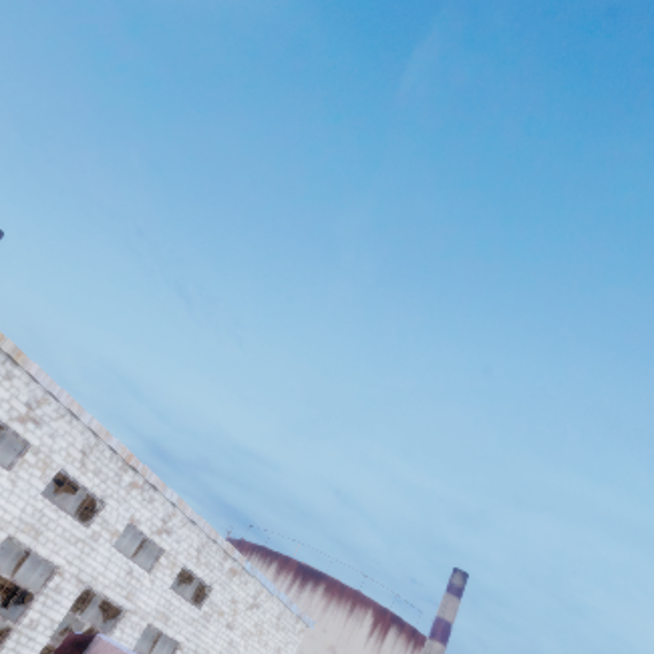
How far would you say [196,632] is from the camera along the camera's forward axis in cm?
3333

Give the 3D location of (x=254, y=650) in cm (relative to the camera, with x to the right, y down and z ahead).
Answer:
(-339, 1686, 3751)

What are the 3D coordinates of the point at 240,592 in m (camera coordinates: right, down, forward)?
(-3.99, 13.17, 35.63)

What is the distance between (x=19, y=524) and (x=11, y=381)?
16.8 ft

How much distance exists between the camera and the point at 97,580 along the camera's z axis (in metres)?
27.9

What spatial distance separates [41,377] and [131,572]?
10154mm

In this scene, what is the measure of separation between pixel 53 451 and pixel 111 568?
20.4 ft

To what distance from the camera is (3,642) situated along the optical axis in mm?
25242

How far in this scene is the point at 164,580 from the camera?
30.9m

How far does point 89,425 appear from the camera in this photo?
25.8m

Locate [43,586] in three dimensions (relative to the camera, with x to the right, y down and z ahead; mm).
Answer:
(-9934, 9067, 26106)

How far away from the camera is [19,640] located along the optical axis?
2557 centimetres

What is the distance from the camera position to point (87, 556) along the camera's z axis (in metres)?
27.3

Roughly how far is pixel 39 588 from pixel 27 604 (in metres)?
0.57

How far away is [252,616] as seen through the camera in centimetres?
3686

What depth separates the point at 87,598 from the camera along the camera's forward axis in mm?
37212
